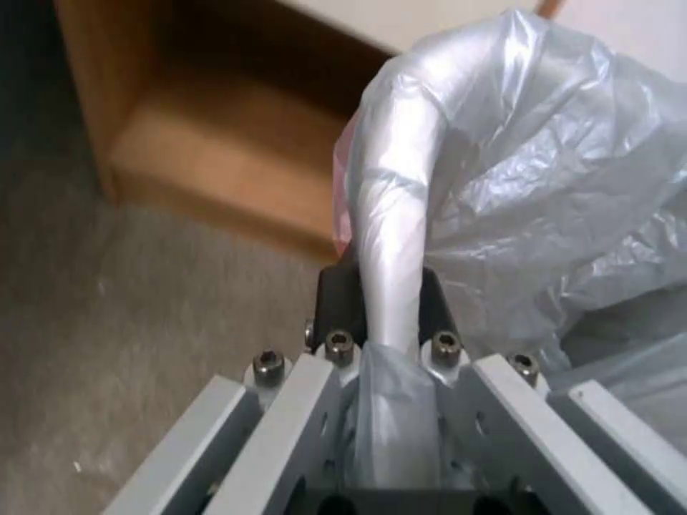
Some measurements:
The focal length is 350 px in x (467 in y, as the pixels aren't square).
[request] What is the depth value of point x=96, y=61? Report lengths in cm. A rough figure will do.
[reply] From the viewpoint of this photo, point x=96, y=61 is 37 cm away.
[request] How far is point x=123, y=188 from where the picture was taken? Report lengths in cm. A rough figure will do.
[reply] Measured from the camera, point x=123, y=188 is 46 cm away.
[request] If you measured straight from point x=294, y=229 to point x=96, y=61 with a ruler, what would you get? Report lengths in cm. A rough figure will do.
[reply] The 3D distance between point x=294, y=229 and point x=96, y=61 comes to 26 cm.
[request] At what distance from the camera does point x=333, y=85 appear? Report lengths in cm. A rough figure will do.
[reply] Along the camera's viewing axis, point x=333, y=85 is 63 cm out.
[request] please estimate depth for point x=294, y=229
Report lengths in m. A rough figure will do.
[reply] Point x=294, y=229 lies at roughly 0.48 m from the camera.
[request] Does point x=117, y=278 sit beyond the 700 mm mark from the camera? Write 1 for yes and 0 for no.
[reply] 0
